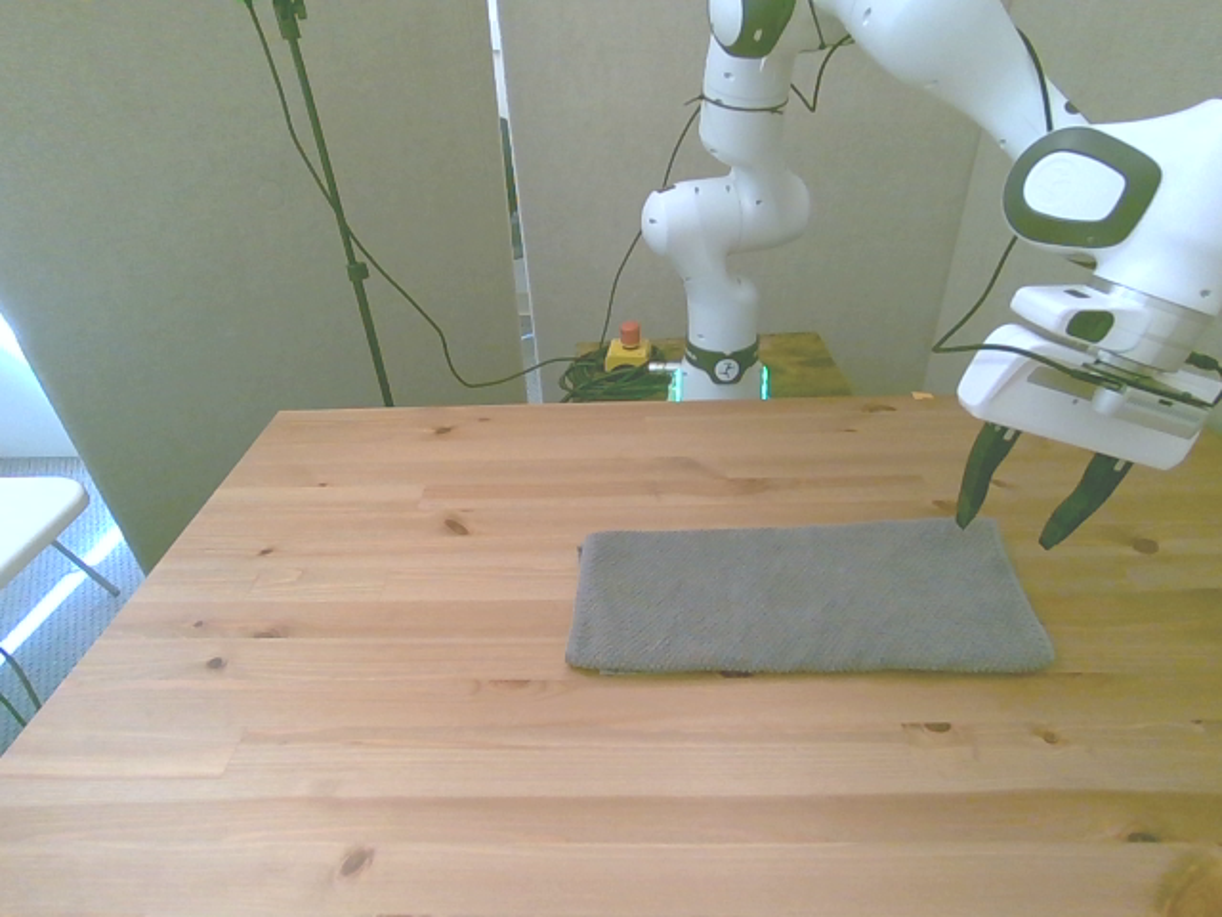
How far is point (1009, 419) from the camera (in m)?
0.586
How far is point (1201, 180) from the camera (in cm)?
50.2
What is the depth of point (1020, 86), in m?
0.671
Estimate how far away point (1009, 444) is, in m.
0.602
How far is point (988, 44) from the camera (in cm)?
64.7
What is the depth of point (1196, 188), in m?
0.504
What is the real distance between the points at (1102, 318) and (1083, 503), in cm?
17.7
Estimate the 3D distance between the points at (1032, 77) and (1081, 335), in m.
0.285
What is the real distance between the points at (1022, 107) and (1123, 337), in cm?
27.1
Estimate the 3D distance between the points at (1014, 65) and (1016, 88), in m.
0.020
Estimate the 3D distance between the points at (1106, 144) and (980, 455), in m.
0.246
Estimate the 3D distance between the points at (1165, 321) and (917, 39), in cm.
31.8
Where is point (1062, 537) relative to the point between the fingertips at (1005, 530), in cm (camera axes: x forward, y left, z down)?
-0.8, -4.6, 0.6
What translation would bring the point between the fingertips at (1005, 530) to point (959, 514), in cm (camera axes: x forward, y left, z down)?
-1.0, 4.5, -1.4
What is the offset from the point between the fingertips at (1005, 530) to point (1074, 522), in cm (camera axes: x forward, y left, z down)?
-1.5, -5.2, -0.8
